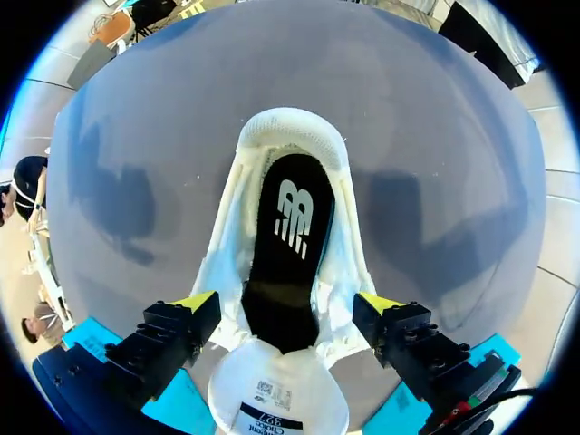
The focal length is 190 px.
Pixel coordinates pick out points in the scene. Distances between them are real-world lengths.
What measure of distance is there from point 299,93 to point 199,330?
21.5cm

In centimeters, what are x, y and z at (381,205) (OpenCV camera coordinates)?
(9.5, -1.7, 18.0)

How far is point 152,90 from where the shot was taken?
0.171 m

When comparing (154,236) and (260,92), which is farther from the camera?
(154,236)

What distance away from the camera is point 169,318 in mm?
63

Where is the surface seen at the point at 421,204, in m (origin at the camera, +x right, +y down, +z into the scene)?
(0.150, -0.020, 0.176)

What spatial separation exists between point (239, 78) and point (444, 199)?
0.279 meters

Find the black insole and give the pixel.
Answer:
[290,235]

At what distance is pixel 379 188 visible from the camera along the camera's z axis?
0.177 m

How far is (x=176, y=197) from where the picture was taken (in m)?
0.191

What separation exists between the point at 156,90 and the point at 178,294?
28.5 centimetres

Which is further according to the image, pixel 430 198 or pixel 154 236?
pixel 154 236

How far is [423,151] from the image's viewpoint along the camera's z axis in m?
0.167

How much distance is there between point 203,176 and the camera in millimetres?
186

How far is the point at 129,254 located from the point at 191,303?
0.740ft

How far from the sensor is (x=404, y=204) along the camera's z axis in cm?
17.8

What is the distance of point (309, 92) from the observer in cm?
16.7

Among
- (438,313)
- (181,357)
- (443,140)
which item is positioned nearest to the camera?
(181,357)

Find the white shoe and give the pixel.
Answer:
(294, 126)
